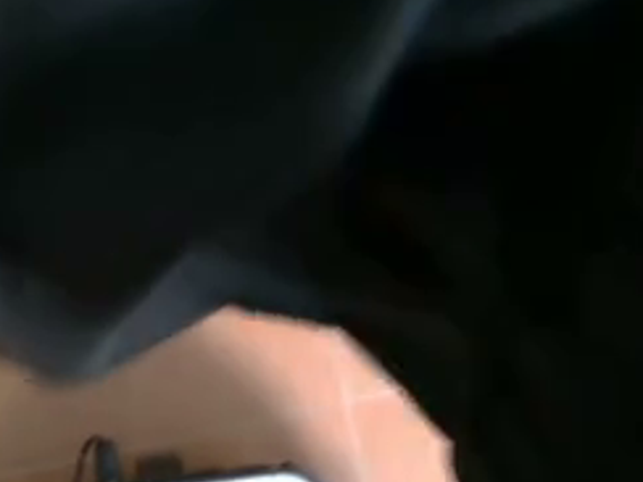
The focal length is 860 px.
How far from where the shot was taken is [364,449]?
1.203 meters

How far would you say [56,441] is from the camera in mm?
1069

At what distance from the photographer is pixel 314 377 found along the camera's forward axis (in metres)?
1.196

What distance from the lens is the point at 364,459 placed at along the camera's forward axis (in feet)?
3.938

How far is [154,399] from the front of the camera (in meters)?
1.122

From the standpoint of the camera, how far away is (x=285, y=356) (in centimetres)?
118.8
